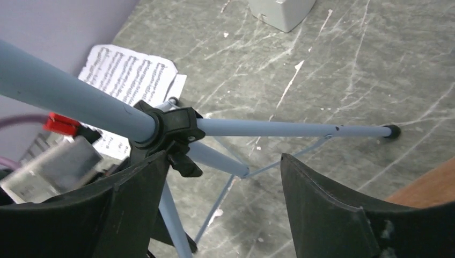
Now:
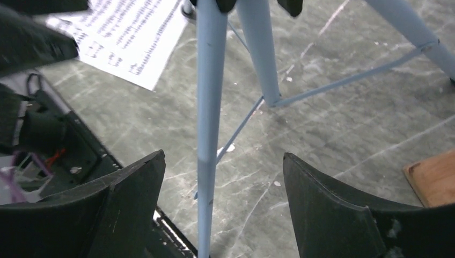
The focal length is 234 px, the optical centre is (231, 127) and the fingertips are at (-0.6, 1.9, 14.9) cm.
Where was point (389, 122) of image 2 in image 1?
[342, 175]
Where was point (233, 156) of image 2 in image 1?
[223, 219]
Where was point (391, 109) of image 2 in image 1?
[342, 163]
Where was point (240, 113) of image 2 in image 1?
[223, 182]
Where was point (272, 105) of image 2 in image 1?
[243, 177]
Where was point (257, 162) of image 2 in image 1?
[242, 222]
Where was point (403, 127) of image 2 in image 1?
[354, 178]
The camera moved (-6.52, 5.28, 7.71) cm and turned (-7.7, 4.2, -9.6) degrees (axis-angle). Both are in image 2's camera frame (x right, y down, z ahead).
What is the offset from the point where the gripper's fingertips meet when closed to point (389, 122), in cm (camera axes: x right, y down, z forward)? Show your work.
Match in image 1: (342, 175)
Lens distortion: small
With the camera's turn undone = (342, 175) rotated by (7.7, -4.2, 9.6) degrees = (313, 158)
Disparity in x = 313 - 389 = -76 px
Pixels from centre = 313 - 231 = 82 px
Depth = (focal length * move right - pixels from centre * move ahead) / disparity = (234 * (-6.52) - 82 * 7.71) / (-76) = (-1525.68 - 632.22) / (-76) = -2157.9 / (-76) = 28.4 cm
Right of the camera ~ 19.4 cm
Down from the camera ~ -0.6 cm
Offset = (right, down, depth) - fingertips = (19.4, -0.6, 28.4) - (-0.6, 1.9, 14.9) = (20.0, -2.5, 13.5) cm
Would closing now pinch that exact spot? no
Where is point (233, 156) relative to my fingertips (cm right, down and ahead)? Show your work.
Match in image 1: (223, 219)
Lens distortion: small
With the camera's turn undone = (223, 219) rotated by (7.7, -4.2, 9.6) degrees = (194, 181)
Disparity in x = 194 - 233 = -39 px
Pixels from centre = 194 - 231 = -37 px
Depth = (focal length * move right - pixels from centre * move ahead) / disparity = (234 * (-6.52) - (-37) * 7.71) / (-39) = (-1525.68 - (-285.27)) / (-39) = -1240.41 / (-39) = 31.8 cm
Right of the camera = (x - centre x) * depth / focal length = (233 - 231) * 31.8 / 234 = 0.3 cm
Down from the camera = (y - centre y) * depth / focal length = (156 - 127) * 31.8 / 234 = 3.9 cm
Offset = (right, down, depth) - fingertips = (0.3, 3.9, 31.8) - (-0.6, 1.9, 14.9) = (0.9, 2.0, 16.9) cm
Would closing now pinch that exact spot? no
